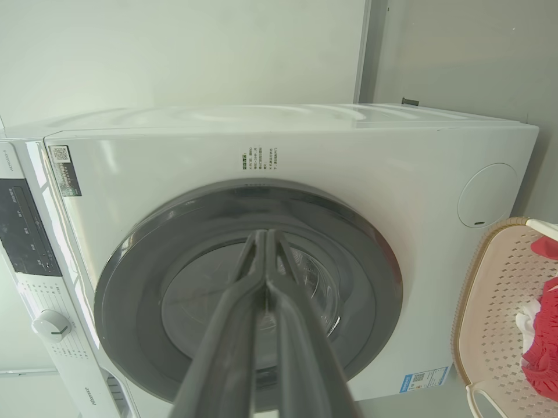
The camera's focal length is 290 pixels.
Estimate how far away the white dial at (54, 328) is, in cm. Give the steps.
True size ~ 5.9 cm
Opposite edges: (39, 314), (64, 337)
Size in pixels = sqrt((64 - 39)**2 + (337 - 314)**2) = 34 px
Depth = focal length * true size / size in pixels = 290 * 5.9 / 34 = 50.3 cm
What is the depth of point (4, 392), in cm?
123.6
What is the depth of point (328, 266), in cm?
46.4
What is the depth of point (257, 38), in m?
0.829
